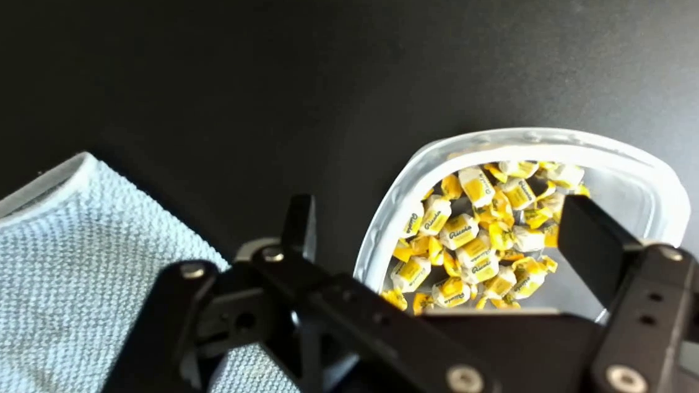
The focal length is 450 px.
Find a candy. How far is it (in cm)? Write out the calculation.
Location: (458, 231)
Edges: (442, 241), (476, 221)
Size in pixels = √((476 - 442)² + (241 - 221)²) = 39 px
True size ≈ 2.4 cm
Depth = focal length × true size / size in pixels = 450 × 2.4 / 39 = 27.7 cm
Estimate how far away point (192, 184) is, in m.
0.24
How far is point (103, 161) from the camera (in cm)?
22.9
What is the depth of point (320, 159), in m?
0.25
